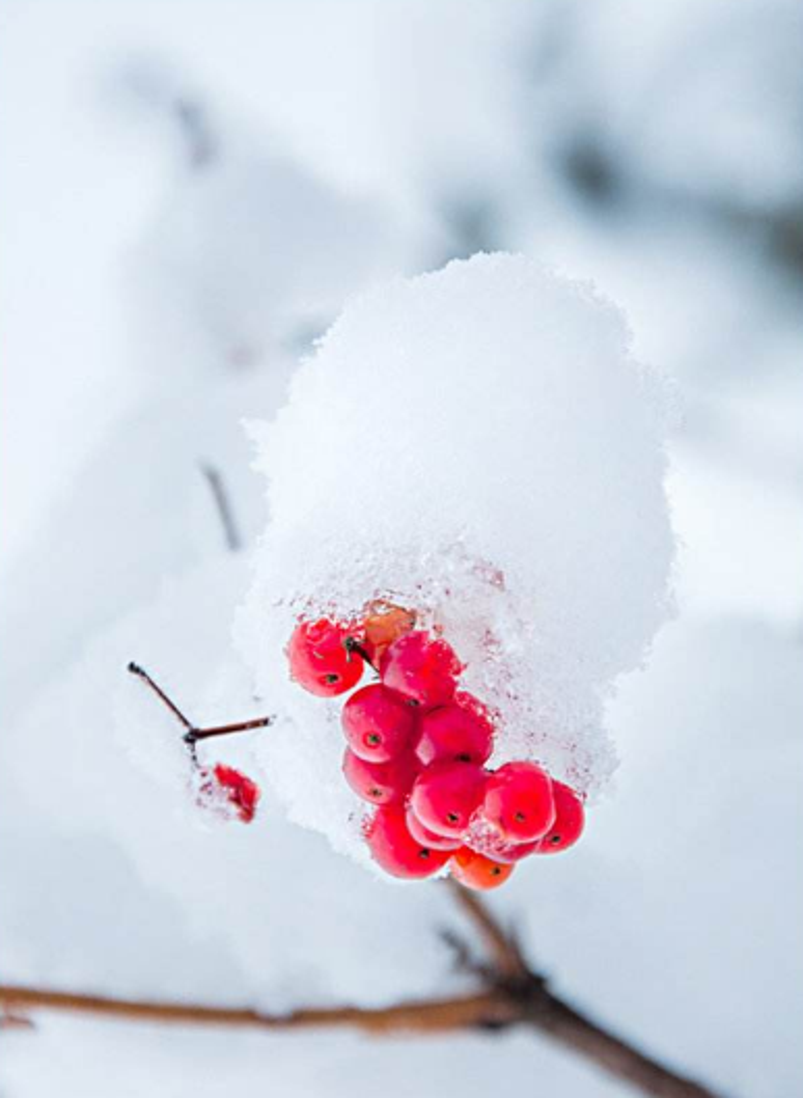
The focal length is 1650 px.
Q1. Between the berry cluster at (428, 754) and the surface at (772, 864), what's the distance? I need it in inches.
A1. They're about 4 in apart.

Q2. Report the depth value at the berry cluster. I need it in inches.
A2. The berry cluster sits about 7 in away.

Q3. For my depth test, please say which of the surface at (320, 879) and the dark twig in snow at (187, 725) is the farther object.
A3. The surface at (320, 879) is deeper.

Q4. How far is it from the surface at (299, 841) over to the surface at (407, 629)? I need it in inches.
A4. It's about 3 in.

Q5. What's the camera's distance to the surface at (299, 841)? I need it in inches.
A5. 10 in.

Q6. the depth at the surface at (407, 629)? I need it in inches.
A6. I'd estimate 8 in.

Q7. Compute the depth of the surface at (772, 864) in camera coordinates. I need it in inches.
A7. Depth: 11 in.

